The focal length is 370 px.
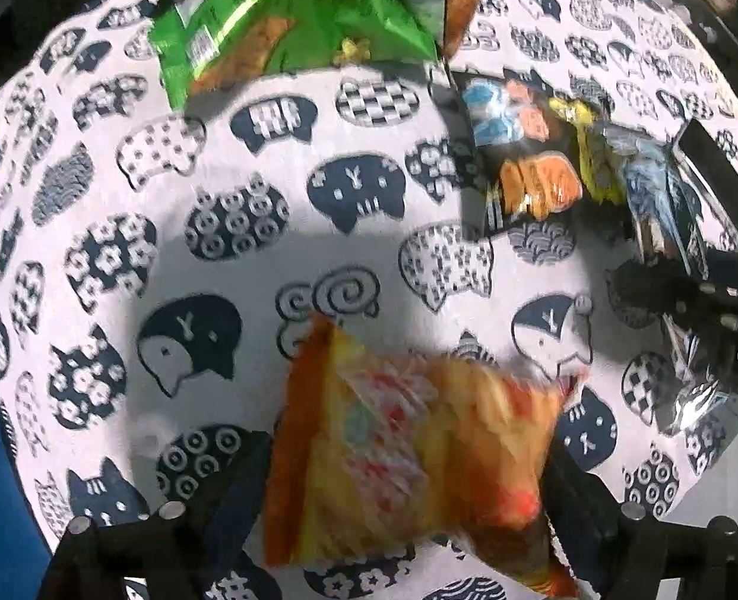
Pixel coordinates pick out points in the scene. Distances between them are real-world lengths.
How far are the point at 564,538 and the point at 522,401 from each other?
1.53 inches

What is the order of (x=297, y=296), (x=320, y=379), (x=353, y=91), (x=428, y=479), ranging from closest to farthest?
(x=428, y=479) < (x=320, y=379) < (x=297, y=296) < (x=353, y=91)

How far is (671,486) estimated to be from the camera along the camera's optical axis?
0.106m

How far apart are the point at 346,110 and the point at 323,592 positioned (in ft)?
0.653

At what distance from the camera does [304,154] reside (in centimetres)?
14.5

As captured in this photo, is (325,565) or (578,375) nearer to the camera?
(325,565)

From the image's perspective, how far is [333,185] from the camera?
0.473 feet

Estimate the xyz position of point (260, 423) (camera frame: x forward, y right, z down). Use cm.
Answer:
(11.8, -3.8, 4.2)

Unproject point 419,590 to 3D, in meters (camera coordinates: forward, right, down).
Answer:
(0.101, 0.016, 0.105)

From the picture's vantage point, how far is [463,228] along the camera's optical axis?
0.489 feet

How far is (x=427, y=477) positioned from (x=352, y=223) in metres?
0.097

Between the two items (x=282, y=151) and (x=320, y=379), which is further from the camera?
(x=282, y=151)

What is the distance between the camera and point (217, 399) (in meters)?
0.117

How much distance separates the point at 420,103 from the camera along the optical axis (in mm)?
161

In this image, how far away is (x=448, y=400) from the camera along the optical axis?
3.56 inches

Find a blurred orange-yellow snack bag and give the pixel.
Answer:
(409,459)

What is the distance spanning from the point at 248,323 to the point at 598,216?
175 millimetres

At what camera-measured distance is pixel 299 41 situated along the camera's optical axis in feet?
0.432
